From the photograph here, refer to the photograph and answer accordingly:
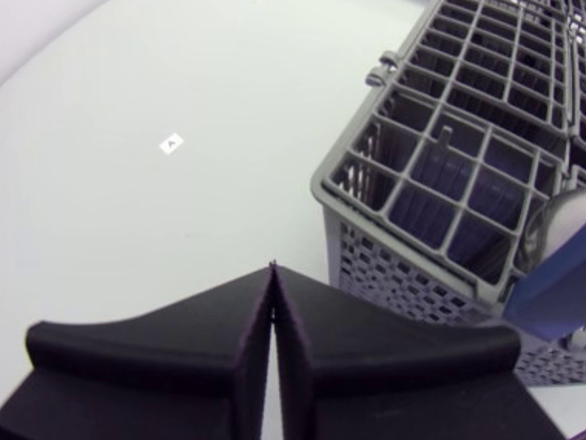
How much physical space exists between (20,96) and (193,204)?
346 mm

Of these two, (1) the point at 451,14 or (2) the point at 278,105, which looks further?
(2) the point at 278,105

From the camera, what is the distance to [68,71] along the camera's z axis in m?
0.347

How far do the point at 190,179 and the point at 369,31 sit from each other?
0.225m

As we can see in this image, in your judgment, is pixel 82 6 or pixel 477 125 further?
pixel 82 6

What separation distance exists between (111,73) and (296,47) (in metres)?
0.208

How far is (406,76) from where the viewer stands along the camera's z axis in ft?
0.385

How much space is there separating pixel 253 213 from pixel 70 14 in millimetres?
487

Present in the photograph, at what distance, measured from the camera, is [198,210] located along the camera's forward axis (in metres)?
0.239

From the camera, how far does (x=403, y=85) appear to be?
0.384 ft

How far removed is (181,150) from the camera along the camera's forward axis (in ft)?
0.866

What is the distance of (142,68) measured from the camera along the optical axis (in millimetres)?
321

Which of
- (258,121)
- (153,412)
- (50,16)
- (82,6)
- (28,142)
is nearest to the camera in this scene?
(153,412)

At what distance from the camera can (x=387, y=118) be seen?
0.113m

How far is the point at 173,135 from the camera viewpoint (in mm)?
272

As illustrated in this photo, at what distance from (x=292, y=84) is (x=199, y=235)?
0.492 ft

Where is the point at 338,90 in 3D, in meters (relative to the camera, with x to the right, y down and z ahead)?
(0.039, -0.106, 0.274)

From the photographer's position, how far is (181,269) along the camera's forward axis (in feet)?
0.727

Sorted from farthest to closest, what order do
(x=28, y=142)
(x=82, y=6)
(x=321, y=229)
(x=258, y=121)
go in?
(x=82, y=6)
(x=28, y=142)
(x=258, y=121)
(x=321, y=229)

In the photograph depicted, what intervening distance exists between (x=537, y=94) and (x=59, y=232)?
0.327m

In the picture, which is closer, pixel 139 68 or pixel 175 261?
pixel 175 261

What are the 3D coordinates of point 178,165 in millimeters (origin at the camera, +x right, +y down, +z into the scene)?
(-89, -41, 258)

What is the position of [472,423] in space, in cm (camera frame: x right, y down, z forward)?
(2.4, 2.8, 3.6)
